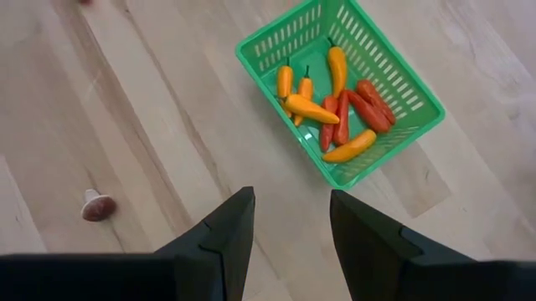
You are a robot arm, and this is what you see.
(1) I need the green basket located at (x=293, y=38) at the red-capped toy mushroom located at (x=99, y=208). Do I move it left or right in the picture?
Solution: left
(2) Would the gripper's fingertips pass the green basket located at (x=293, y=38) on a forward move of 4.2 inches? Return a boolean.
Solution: false
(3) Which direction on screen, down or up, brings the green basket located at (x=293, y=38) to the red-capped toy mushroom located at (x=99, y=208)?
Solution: down
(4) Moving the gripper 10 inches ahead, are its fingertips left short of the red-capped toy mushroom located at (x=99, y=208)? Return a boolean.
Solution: false
